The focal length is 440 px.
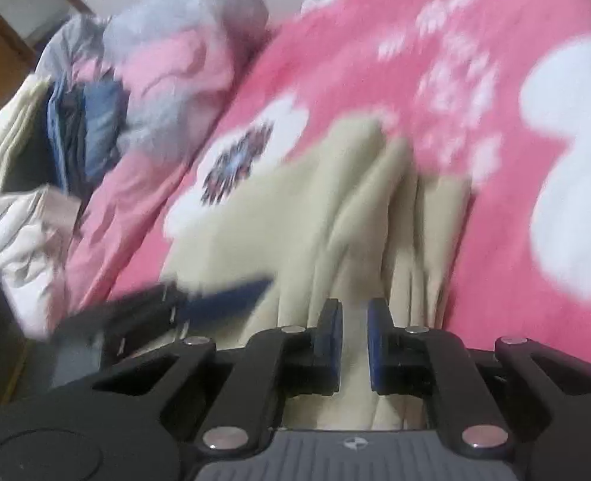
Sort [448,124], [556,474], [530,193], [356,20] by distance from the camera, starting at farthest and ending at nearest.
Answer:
1. [356,20]
2. [448,124]
3. [530,193]
4. [556,474]

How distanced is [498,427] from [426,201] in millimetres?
121

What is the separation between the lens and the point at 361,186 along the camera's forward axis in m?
0.157

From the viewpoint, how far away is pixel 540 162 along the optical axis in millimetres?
181

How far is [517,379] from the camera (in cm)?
7.0

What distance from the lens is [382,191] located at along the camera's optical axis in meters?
0.153

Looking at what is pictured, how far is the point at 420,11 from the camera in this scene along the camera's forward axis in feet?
1.176

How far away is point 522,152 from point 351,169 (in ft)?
0.306

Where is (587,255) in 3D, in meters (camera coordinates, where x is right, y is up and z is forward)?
(0.111, -0.008, 0.144)

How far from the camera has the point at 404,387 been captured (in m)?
0.090

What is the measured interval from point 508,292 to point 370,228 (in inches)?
2.44

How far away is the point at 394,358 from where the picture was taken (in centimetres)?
9.2

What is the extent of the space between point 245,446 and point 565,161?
18.5 centimetres

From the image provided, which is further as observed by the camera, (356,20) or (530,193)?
(356,20)

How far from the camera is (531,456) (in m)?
0.049

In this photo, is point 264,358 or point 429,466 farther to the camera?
point 264,358

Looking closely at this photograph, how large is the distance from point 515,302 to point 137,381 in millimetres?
136

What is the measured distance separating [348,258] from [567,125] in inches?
5.27

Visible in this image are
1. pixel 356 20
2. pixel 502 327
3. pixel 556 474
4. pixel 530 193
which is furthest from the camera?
pixel 356 20

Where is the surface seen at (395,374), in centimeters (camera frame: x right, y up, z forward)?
(2.0, -2.9, 9.0)

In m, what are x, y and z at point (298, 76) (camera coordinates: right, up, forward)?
(0.001, 0.159, 0.414)

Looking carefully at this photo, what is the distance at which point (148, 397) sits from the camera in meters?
0.067

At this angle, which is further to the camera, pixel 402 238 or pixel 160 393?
pixel 402 238
